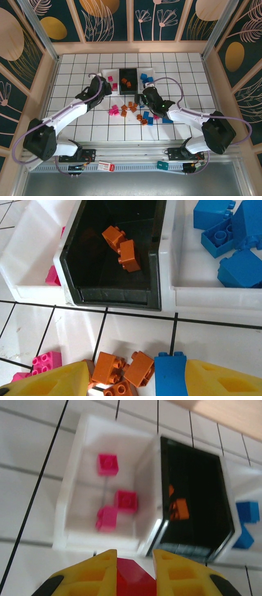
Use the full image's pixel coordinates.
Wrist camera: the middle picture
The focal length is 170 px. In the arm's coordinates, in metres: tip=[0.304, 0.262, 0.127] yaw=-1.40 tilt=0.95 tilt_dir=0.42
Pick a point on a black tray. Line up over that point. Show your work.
Black tray: at (99, 270)
Spot straight below the gripper: (164, 378)
Offset right in the picture ≈ -0.088 m
Offset up in the picture ≈ 0.159 m
Picture right, in the arm's axes = (cos(yaw), sin(yaw)) = (cos(-1.40), sin(-1.40)) = (0.170, -0.985)
Picture up, in the arm's axes = (-sin(yaw), cos(yaw)) = (0.985, 0.170)
Move = offset right × picture right + offset up × picture up = -0.088 × (0.170, -0.985) + 0.159 × (0.985, 0.170) = (0.142, 0.114) m
Goal = tip + move = (0.304, 0.262) + (0.142, 0.114) = (0.446, 0.376) m
Length of the move = √(0.142² + 0.114²) = 0.182 m
Lined up already (within 0.02 m)? 0.182 ≥ 0.02, so no
